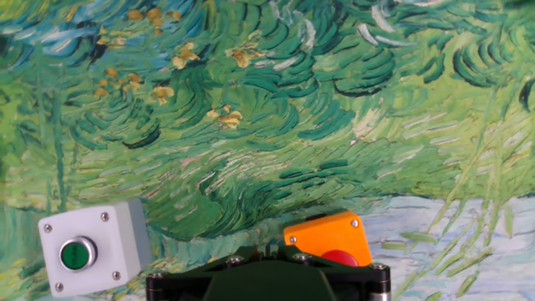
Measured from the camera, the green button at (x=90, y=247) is 32.9 centimetres away.
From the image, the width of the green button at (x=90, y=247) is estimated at 3.0 centimetres.
